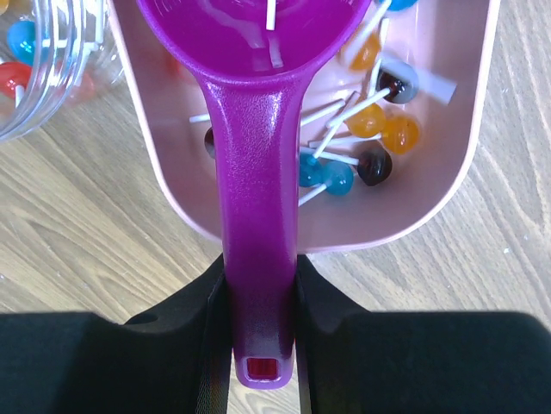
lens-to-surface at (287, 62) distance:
85mm
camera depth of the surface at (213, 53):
86mm
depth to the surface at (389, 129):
133mm
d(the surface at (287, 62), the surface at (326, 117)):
61mm
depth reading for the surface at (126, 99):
142mm
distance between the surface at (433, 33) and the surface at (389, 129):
39mm
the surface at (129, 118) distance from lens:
146mm
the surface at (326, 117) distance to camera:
143mm
